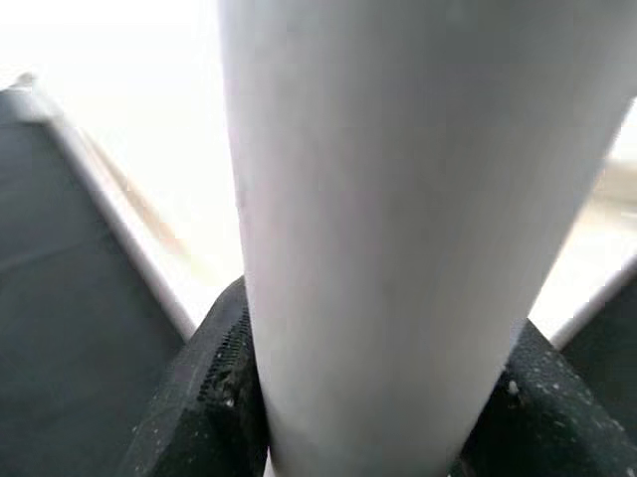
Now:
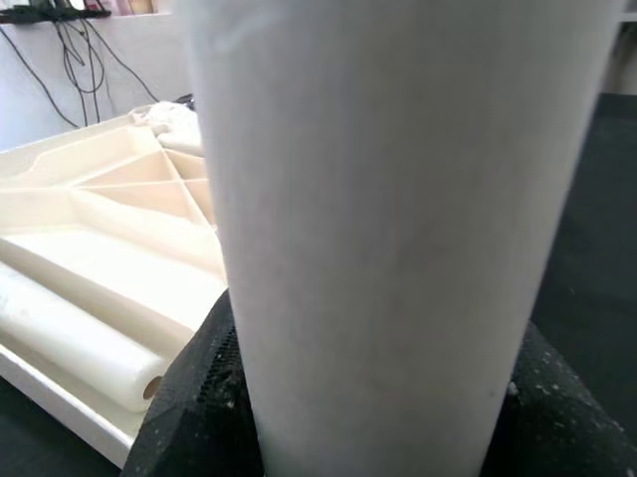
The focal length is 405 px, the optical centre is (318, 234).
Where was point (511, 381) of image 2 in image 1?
on the gripper
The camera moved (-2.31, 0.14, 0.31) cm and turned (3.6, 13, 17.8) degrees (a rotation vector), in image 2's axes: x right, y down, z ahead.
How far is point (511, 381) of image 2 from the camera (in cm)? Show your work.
Match in image 1: it moves with the camera, so can't triangulate
Depth by eye: about 6.0 cm
